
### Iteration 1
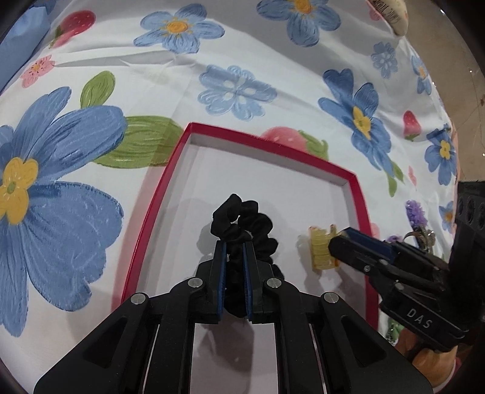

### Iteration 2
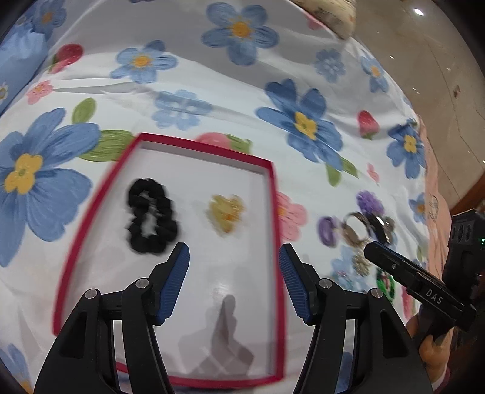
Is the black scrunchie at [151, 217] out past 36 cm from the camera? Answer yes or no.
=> No
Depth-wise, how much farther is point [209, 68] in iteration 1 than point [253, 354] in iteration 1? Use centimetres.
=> 11.0 cm
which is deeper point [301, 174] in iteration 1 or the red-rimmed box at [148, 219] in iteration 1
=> Point [301, 174] in iteration 1
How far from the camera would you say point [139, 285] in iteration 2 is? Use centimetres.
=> 7.1 cm
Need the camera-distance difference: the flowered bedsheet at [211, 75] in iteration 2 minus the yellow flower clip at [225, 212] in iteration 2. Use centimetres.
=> 14.3 cm
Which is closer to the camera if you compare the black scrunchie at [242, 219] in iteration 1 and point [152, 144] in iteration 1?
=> The black scrunchie at [242, 219] in iteration 1
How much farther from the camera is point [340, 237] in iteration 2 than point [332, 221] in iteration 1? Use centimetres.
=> 8.9 cm
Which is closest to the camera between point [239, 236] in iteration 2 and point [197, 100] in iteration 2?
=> Point [239, 236] in iteration 2
